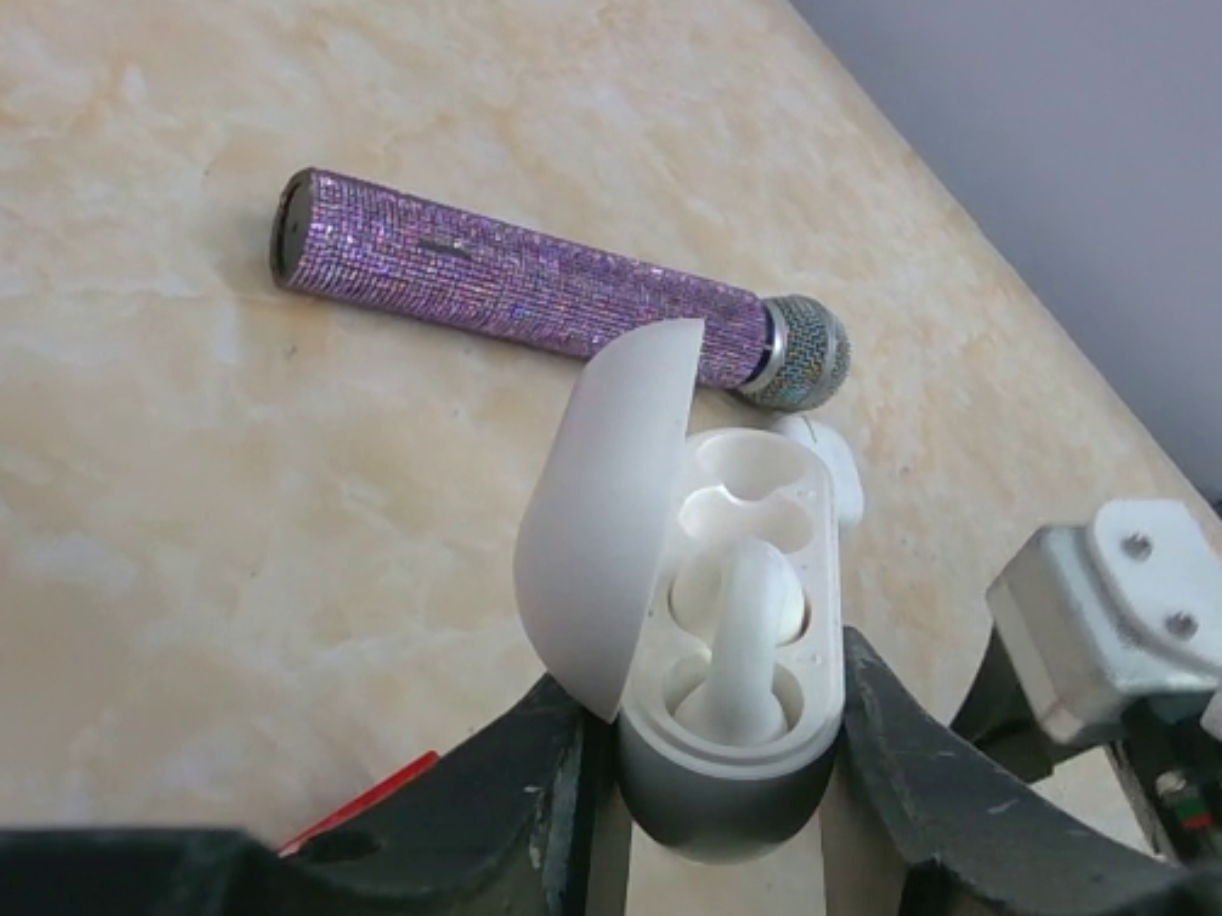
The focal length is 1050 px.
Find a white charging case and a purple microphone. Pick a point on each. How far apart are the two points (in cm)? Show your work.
White charging case: pixel (657, 504), depth ≈ 10.6 cm
Purple microphone: pixel (372, 249), depth ≈ 32.3 cm
Difference across the image ≈ 13.0 cm
Depth difference = 32.3 - 10.6 = 21.7 cm
Straight-line distance = √(difference across the image² + depth difference²) = √(13.0² + 21.7²) = 25.3 cm
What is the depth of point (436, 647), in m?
0.305
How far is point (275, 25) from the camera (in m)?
0.390
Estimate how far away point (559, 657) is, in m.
0.107
